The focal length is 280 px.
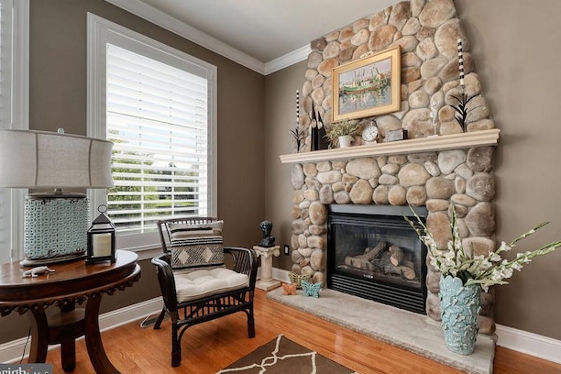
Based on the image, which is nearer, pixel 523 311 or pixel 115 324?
pixel 523 311

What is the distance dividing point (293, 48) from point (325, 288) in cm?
296

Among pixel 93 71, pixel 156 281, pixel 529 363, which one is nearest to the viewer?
pixel 529 363

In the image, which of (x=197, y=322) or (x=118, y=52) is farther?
(x=118, y=52)

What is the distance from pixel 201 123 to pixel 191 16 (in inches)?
41.9

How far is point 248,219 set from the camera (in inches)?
146

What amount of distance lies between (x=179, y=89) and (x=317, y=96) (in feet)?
5.11

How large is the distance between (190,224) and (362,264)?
187cm

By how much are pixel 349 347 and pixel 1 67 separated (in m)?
3.24

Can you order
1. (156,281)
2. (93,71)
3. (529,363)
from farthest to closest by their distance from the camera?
1. (156,281)
2. (93,71)
3. (529,363)

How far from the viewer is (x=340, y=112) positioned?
10.0 ft

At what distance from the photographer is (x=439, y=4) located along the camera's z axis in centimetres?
236

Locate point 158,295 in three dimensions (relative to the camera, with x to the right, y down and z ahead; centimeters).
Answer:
(-123, 110, 277)

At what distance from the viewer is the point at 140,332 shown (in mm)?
2351

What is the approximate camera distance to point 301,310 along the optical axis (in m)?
2.74

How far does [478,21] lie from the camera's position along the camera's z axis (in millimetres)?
2278

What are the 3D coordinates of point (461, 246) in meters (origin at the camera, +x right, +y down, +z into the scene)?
(1.31, 0.43, 1.98)

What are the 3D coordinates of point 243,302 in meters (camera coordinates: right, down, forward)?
(-0.31, 0.95, 2.26)

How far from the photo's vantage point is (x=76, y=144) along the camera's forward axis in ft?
4.86

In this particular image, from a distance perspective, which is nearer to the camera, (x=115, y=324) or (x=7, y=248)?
(x=7, y=248)

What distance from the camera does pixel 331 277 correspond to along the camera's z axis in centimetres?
319

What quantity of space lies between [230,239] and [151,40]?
2.33 meters

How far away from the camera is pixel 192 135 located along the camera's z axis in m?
3.08
